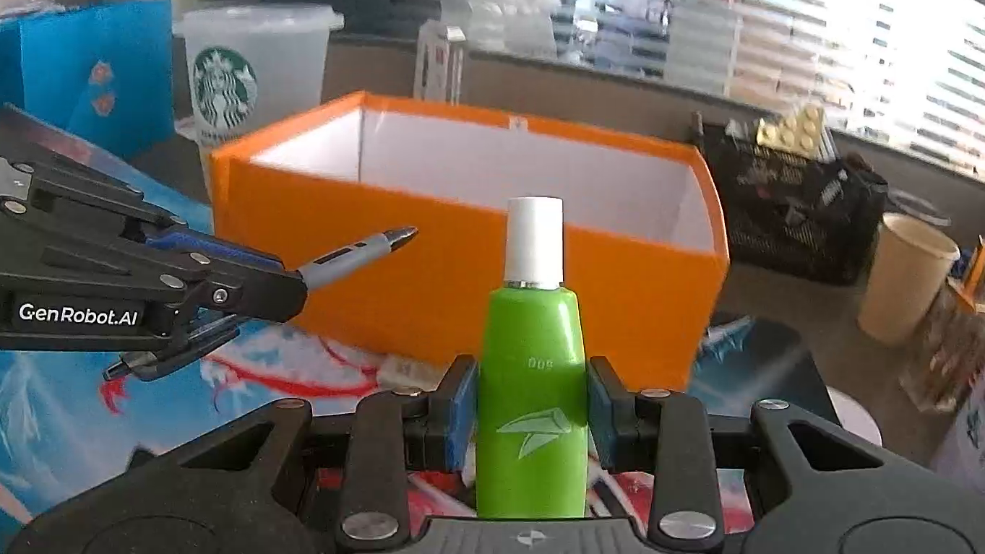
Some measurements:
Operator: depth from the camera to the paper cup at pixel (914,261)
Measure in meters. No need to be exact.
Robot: I'd say 0.34m.
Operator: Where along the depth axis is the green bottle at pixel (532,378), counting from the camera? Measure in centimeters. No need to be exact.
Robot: Roughly 12cm from the viewpoint.
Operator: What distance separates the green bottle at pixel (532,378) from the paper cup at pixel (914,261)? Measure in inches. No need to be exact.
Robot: Roughly 14in in a straight line.
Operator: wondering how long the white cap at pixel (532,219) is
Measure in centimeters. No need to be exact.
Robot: About 2cm.
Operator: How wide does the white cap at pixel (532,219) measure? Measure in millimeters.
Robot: Approximately 14mm.
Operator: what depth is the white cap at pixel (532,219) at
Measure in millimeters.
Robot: 136mm from the camera.
